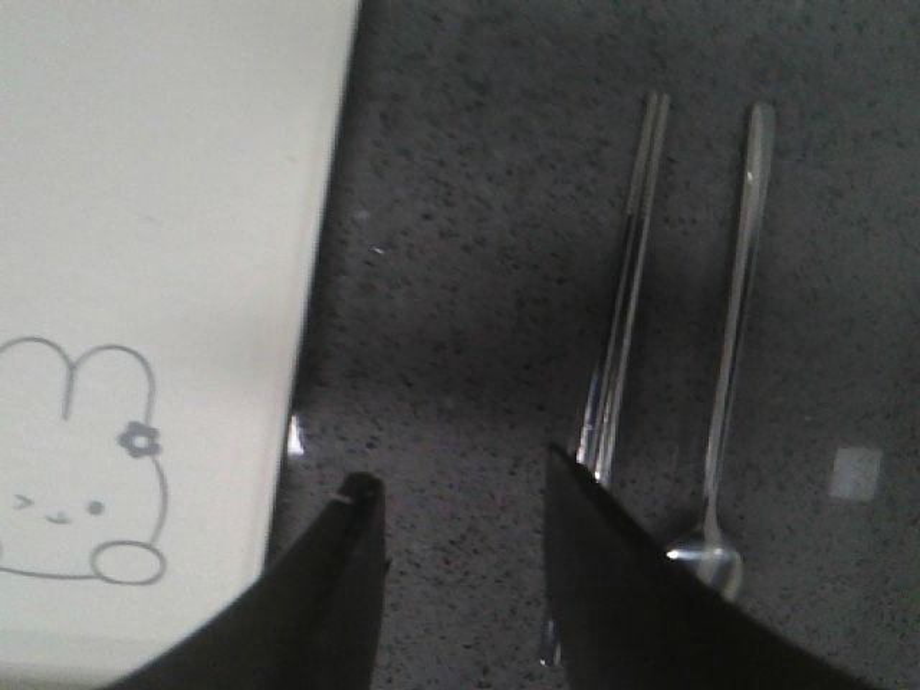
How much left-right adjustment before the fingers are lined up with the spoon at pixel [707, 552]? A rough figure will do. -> 0.08m right
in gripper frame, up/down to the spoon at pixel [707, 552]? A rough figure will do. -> 0.08m down
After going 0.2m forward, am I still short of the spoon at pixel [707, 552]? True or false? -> false
